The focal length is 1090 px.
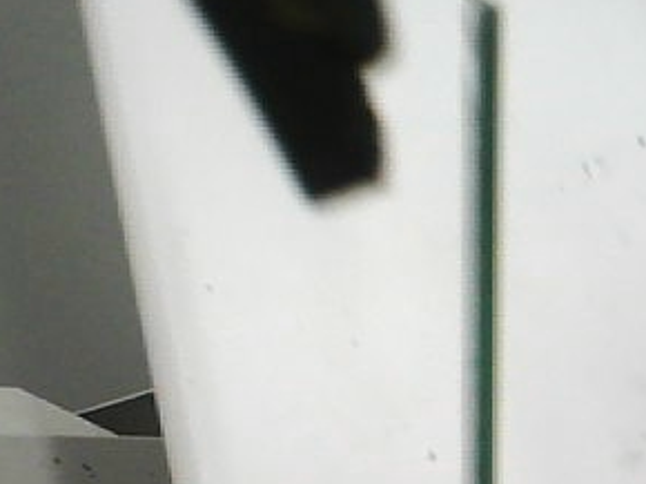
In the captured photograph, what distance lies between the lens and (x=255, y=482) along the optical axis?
27.3 cm

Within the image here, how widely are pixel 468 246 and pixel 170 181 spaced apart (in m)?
0.085

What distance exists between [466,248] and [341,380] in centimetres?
4.8

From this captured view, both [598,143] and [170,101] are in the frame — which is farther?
[170,101]

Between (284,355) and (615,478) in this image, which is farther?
(284,355)

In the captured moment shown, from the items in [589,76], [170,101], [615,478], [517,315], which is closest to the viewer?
[615,478]

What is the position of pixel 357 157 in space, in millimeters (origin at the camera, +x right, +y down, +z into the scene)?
(3, -7, 92)

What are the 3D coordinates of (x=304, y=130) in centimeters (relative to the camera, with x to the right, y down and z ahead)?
(-0.1, -0.8, 8.1)

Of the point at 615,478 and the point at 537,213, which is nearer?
the point at 615,478

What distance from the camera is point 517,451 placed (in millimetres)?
263

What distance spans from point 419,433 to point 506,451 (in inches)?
0.87

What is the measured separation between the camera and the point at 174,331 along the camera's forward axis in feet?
0.961

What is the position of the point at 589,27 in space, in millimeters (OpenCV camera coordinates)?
(75, -60, 307)

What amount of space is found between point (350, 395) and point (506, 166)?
0.075m

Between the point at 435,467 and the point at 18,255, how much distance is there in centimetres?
99.1

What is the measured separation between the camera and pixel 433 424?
270 millimetres

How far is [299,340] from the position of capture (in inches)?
11.25

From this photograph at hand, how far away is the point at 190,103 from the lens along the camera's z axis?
12.62 inches

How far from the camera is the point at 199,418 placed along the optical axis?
28.2 cm

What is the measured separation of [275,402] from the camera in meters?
0.280

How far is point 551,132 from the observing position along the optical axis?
0.296 meters

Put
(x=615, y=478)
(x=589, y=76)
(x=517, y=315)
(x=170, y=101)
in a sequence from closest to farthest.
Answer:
1. (x=615, y=478)
2. (x=517, y=315)
3. (x=589, y=76)
4. (x=170, y=101)

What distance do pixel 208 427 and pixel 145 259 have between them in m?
0.051
